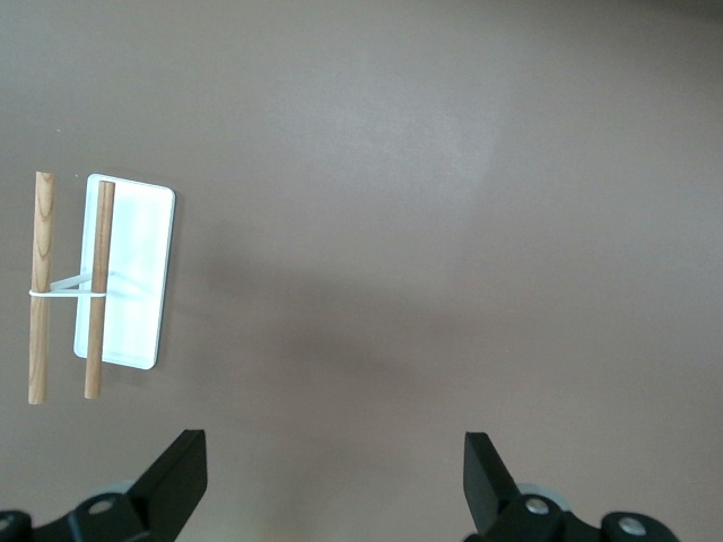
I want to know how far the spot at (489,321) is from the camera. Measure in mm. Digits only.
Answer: 558
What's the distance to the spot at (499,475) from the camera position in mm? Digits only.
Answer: 119
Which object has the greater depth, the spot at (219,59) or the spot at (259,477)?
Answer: spot at (259,477)
